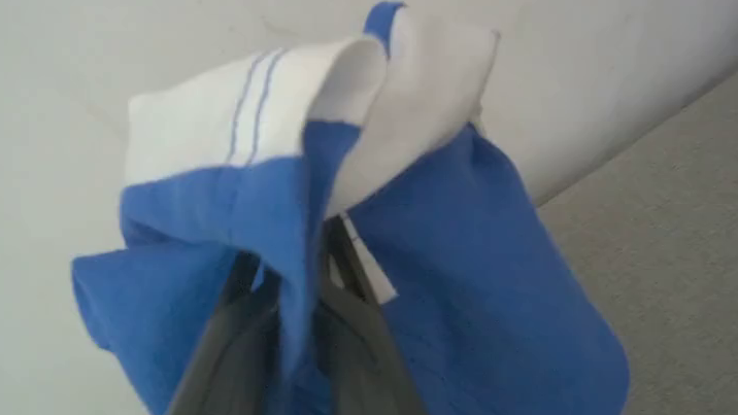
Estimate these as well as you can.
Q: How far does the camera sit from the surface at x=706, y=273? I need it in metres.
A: Roughly 0.352m.
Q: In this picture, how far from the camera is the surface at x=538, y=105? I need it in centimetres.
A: 46.4cm or so.
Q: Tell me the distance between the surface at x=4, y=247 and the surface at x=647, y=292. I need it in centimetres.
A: I'd say 43.9cm.
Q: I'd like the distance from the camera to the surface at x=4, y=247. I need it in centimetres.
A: Its depth is about 33.2cm.
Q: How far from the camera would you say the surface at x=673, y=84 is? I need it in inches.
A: Close to 20.9in.
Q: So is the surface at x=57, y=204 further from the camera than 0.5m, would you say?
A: no
